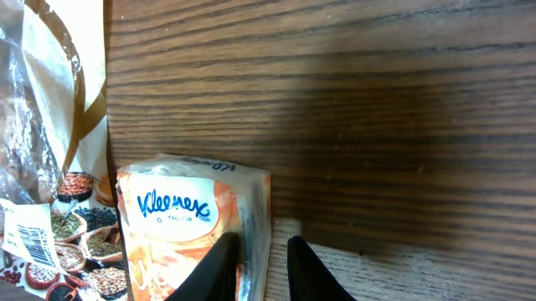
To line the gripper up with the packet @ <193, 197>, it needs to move 22 mm left.
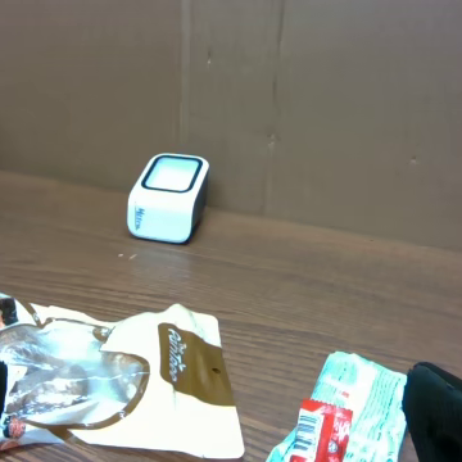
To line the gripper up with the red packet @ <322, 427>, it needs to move 76 mm right.
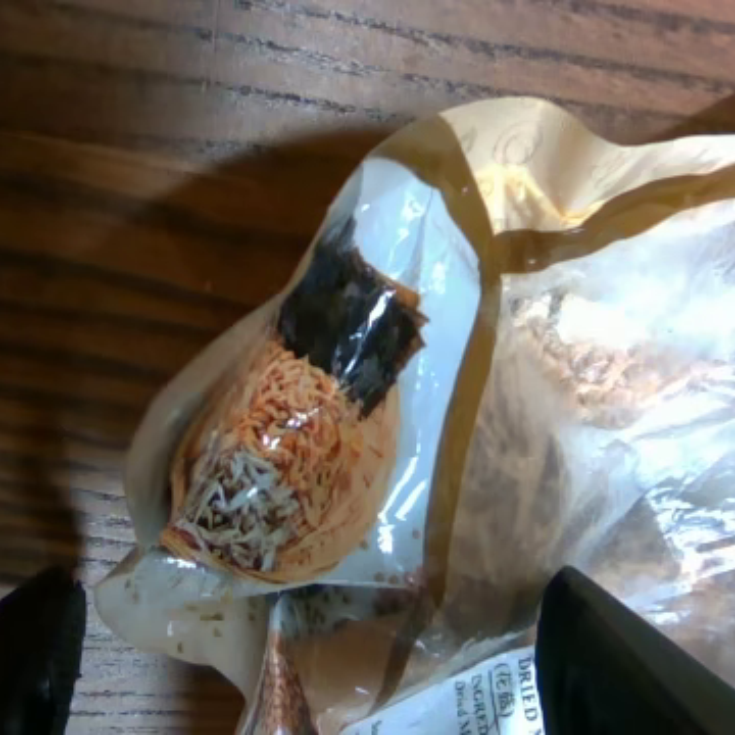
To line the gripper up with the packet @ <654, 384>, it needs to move 60 mm right.
